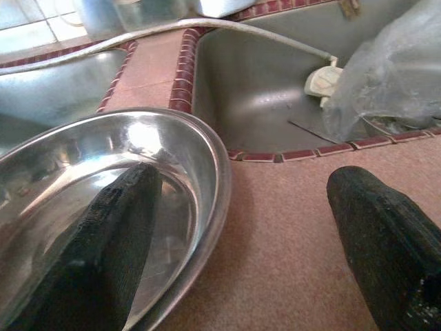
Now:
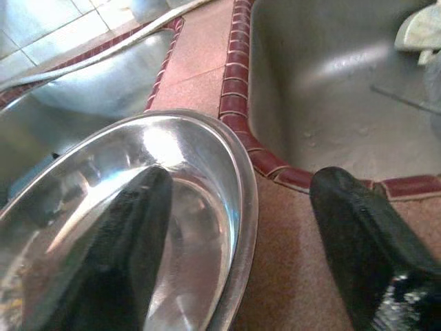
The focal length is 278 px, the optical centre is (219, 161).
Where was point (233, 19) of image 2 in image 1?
[181, 48]
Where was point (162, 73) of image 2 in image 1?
[117, 81]
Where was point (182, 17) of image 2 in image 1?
[135, 41]
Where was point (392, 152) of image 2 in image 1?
hidden
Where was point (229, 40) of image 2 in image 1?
[178, 62]
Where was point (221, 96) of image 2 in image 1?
[170, 101]
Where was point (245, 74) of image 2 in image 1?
[190, 89]
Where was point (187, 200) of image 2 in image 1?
hidden
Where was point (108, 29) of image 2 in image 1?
[56, 41]
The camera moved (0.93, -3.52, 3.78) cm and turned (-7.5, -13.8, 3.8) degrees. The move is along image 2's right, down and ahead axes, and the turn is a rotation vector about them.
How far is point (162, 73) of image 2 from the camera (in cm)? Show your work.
In image 1: (117, 81)
Lens distortion: small
Without the rotation = (117, 81) rotated by (7.5, 13.8, -3.8) degrees = (179, 51)
Shift in y = 51 − 73 = -22 px
Pixels from centre = 51 − 161 = -110 px
Depth = (focal length × move down − pixels from centre × move ahead) / shift = (278 × (-3.52) − (-110) × 3.78) / (-22) = (-978.56 − (-415.8)) / (-22) = -562.76 / (-22) = 25.6 cm
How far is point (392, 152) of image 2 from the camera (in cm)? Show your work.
In image 1: hidden, so can't triangulate
Depth by eye ≈ 28.4 cm
